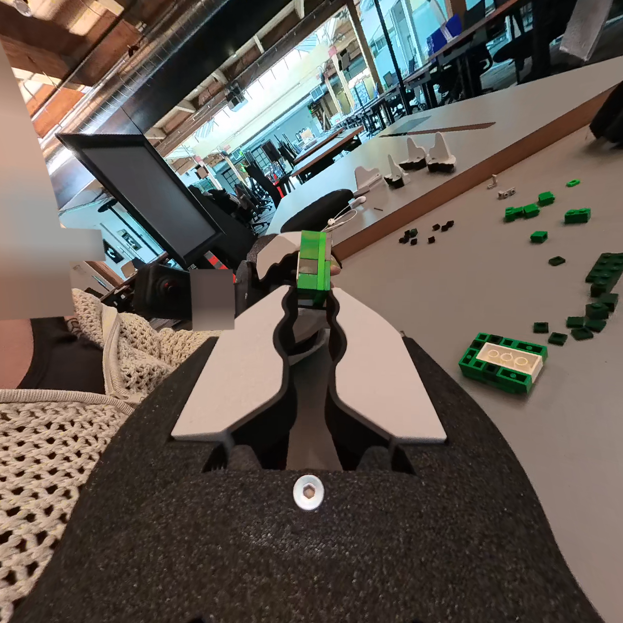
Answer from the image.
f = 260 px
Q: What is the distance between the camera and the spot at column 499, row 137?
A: The spot at column 499, row 137 has a depth from the camera of 16.9 inches.
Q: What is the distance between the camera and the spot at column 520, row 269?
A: The spot at column 520, row 269 has a depth from the camera of 9.6 inches.
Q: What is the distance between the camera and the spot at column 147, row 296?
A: The spot at column 147, row 296 has a depth from the camera of 8.2 inches.
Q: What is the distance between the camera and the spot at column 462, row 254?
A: The spot at column 462, row 254 has a depth from the camera of 12.0 inches.
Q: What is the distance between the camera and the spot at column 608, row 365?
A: The spot at column 608, row 365 has a depth from the camera of 6.1 inches.
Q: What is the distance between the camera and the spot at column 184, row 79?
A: The spot at column 184, row 79 has a depth from the camera of 150.6 inches.
